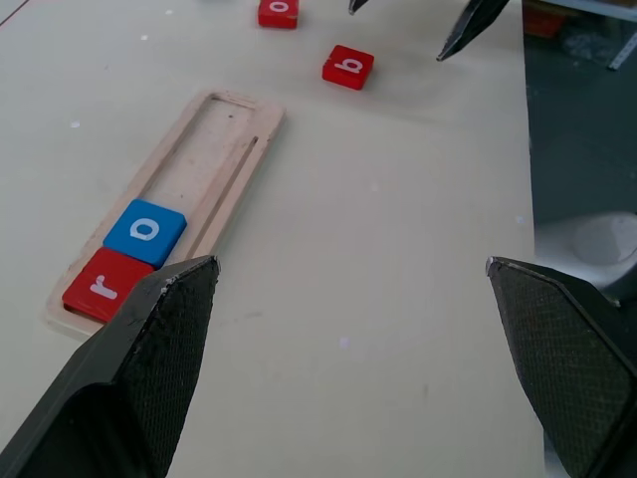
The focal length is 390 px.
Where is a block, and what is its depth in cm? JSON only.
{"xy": [146, 231], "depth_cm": 19.2}
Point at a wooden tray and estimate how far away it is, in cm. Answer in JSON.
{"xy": [195, 174], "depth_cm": 22.3}
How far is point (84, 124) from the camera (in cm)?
23.4
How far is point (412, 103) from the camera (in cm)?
27.2
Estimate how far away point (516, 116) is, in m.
0.28
